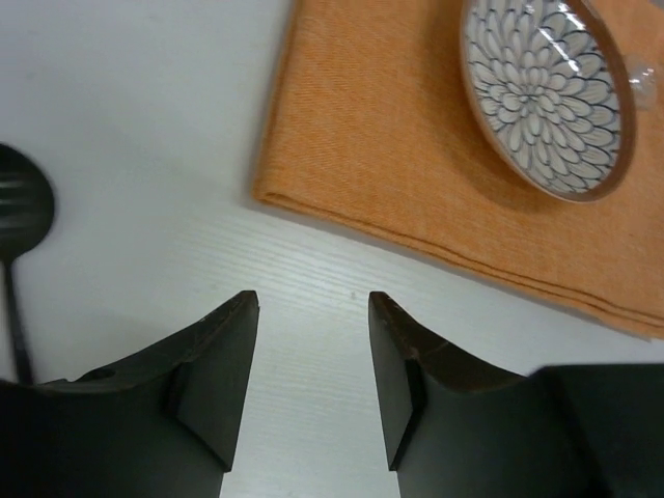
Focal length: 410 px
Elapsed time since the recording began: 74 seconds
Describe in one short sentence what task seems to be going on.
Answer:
The gripper seems to be moving over a table to handle the tableware or cloth there.
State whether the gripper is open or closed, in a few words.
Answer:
The gripper is open.
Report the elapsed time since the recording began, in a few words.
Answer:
74 seconds
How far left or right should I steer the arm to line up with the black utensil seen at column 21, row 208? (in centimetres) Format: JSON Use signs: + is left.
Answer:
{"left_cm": 13.6}
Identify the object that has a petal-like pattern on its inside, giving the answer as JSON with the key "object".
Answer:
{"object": "bowl"}
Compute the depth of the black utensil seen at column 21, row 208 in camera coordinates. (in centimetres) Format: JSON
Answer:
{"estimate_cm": 18.2}
